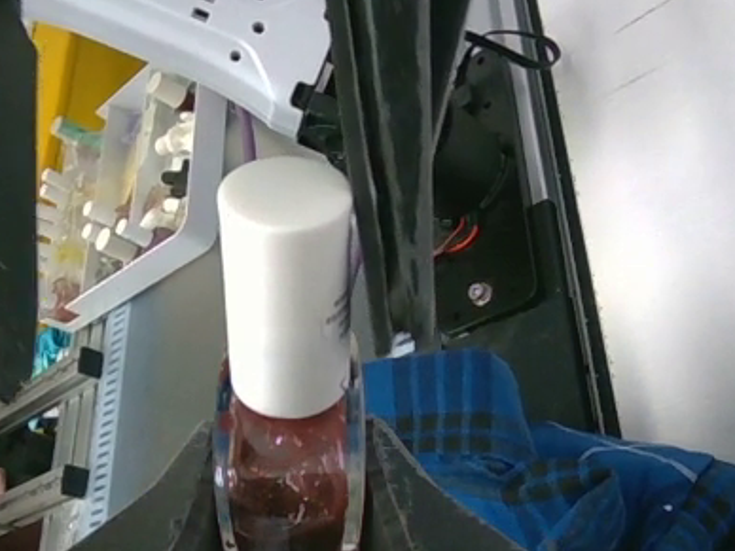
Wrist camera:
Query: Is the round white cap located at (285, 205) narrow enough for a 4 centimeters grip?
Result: yes
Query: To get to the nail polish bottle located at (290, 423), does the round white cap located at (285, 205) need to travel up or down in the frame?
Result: down
